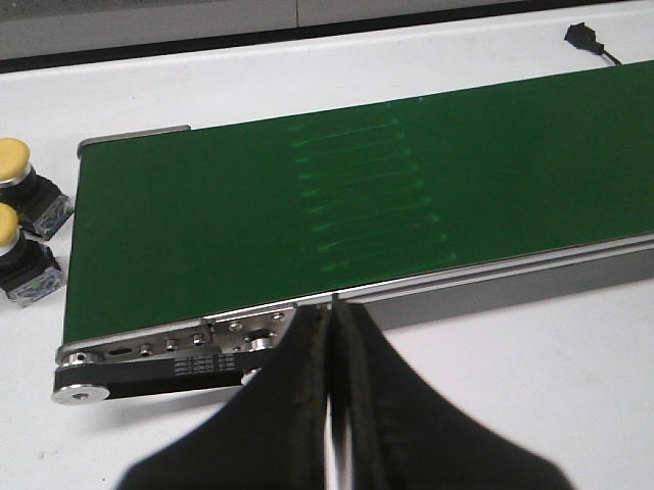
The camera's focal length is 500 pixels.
Camera-to-spot at pixel (x=329, y=440) range?
1: 33.7 centimeters
2: 50.3 centimeters
3: 22.6 centimeters
4: 15.2 centimeters
Answer: 4
Camera-to-spot at pixel (x=357, y=414) range?
1: 18.1 centimeters
2: 11.6 centimeters
3: 28.4 centimeters
4: 7.4 centimeters
Answer: 4
Camera-to-spot at pixel (x=421, y=177) range?
1: 18.7 centimeters
2: 33.8 centimeters
Answer: 2
Camera-to-spot at pixel (x=565, y=366) range?
1: 22.5 centimeters
2: 50.1 centimeters
3: 33.6 centimeters
Answer: 3
